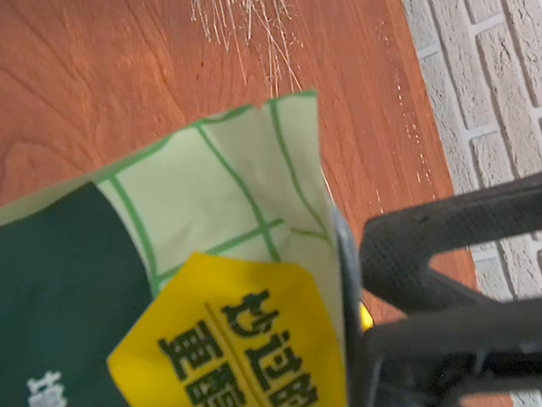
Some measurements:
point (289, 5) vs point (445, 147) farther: Point (445, 147).
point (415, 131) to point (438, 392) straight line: 619 mm.
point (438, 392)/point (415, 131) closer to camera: Point (438, 392).
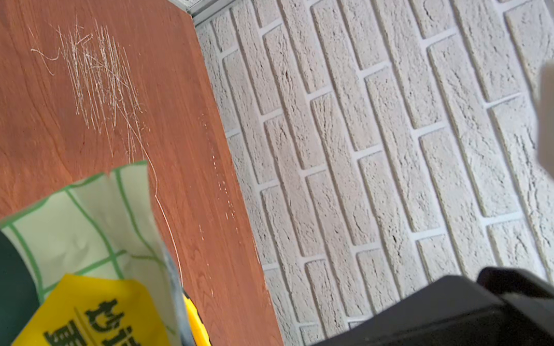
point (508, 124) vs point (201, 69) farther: Point (201, 69).
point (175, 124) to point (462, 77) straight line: 471 mm.
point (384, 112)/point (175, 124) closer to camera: Point (175, 124).
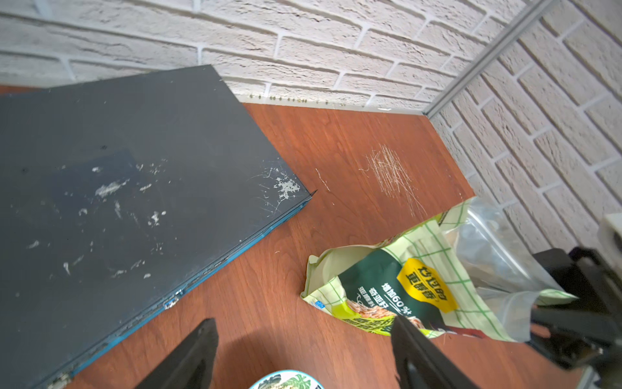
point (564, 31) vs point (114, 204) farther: Point (564, 31).
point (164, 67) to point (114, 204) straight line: 254 mm.
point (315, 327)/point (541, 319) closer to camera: Point (541, 319).
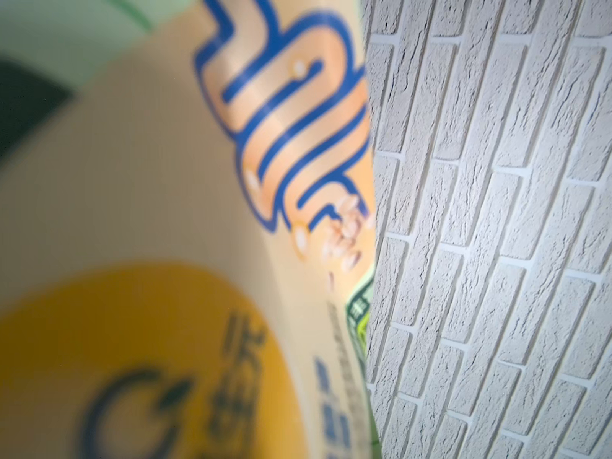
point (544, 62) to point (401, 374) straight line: 562 mm.
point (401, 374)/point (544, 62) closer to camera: Point (544, 62).
